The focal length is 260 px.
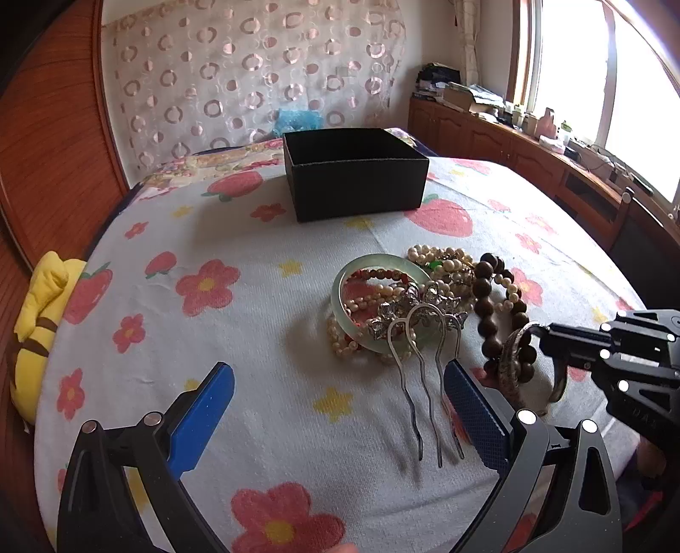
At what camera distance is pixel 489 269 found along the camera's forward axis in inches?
6.15

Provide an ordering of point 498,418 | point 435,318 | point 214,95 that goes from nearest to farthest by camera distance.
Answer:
point 498,418 → point 435,318 → point 214,95

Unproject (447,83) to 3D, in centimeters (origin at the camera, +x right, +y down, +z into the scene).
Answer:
(83.7, -159.9, 143.2)

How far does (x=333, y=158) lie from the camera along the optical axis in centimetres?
30.0

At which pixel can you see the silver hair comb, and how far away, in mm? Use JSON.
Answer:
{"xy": [416, 307], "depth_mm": 137}

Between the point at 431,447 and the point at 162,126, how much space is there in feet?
7.476

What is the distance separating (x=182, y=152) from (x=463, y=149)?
6.829ft

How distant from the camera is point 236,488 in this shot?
0.301ft

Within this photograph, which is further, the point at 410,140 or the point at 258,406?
the point at 410,140

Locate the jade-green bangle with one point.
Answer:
[370, 297]

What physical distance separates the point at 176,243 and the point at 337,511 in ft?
0.824

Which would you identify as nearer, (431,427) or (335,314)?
(431,427)

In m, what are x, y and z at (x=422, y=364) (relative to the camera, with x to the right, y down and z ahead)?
(0.043, 0.039, 0.127)

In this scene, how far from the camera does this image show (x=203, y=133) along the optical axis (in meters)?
1.536

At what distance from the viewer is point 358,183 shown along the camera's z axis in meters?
0.214

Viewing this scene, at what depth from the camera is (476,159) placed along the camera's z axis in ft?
4.474

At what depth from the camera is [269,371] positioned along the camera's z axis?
0.450ft

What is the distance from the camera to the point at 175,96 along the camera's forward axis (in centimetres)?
122.5

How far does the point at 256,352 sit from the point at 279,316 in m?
0.028
